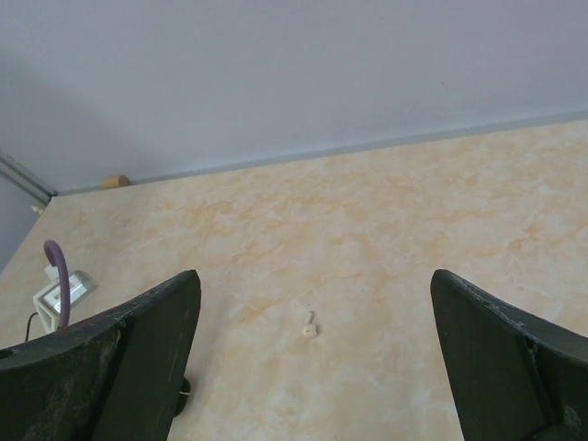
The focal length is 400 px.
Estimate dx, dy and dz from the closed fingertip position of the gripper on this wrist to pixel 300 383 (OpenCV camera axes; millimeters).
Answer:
(-1, 148, 264)

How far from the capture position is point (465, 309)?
0.11 metres

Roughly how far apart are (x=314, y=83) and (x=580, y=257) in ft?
1.27

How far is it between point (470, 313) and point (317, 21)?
1.508 ft

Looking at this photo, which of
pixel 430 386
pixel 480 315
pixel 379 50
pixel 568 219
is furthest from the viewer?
pixel 379 50

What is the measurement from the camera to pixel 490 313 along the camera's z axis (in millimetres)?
95

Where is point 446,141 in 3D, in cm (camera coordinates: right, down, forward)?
(21.0, -10.9, 52.9)

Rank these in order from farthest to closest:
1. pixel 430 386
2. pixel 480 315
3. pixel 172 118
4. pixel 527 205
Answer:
pixel 172 118 > pixel 527 205 > pixel 430 386 > pixel 480 315

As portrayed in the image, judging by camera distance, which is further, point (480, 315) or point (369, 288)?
point (369, 288)

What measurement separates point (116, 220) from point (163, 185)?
10.2 cm

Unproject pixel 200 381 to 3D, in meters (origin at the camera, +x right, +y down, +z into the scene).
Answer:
(-0.106, 0.185, 0.463)

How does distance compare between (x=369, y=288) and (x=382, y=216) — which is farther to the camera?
(x=382, y=216)

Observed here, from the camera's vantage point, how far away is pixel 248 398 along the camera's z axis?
1.403ft

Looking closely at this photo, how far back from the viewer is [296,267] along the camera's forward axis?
0.51m

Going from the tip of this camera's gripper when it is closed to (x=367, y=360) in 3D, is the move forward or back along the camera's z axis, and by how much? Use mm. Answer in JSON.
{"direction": "forward", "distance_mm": 250}

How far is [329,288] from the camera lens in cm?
46.8

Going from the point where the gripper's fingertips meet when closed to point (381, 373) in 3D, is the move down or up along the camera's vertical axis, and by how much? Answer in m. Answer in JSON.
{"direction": "down", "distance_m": 0.130}

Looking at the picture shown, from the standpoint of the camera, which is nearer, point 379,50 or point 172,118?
point 379,50

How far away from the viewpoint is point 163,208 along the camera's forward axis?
695 millimetres

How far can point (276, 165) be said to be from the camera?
2.103ft

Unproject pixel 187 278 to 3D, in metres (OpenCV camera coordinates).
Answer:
(-0.035, 0.019, 0.135)

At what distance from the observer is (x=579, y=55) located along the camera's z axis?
0.44 metres

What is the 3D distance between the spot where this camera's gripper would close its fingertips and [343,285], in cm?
32.3

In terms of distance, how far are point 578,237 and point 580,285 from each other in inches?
2.16

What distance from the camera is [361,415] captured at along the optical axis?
369mm

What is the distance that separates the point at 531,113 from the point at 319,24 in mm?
305

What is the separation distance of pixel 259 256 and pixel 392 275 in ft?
0.61
